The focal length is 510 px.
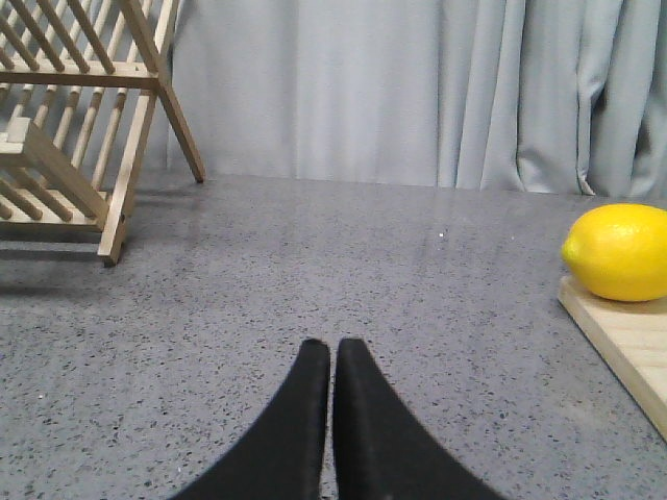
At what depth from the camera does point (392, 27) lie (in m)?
0.639

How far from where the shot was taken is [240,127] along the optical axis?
69.3cm

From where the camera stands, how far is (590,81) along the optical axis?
62.0 cm

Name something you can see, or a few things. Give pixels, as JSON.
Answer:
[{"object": "wooden dish rack", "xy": [72, 116]}]

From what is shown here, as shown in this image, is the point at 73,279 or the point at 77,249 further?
the point at 77,249

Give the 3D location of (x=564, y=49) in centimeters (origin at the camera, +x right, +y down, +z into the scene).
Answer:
(27.4, -21.3, 61.7)

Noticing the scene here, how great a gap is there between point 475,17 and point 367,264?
0.373m

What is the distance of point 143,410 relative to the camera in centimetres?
25.5

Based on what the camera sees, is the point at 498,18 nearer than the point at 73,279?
No

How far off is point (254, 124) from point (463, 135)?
0.278m

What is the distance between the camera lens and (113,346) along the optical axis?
30.7cm

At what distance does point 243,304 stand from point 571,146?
49.9 cm

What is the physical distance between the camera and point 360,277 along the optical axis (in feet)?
1.351

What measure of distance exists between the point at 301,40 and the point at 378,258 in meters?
0.364

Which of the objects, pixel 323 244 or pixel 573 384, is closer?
pixel 573 384

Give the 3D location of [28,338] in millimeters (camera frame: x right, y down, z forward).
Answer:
(-184, 66, 313)

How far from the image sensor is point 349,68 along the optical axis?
675 millimetres

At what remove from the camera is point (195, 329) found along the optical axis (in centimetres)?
32.8
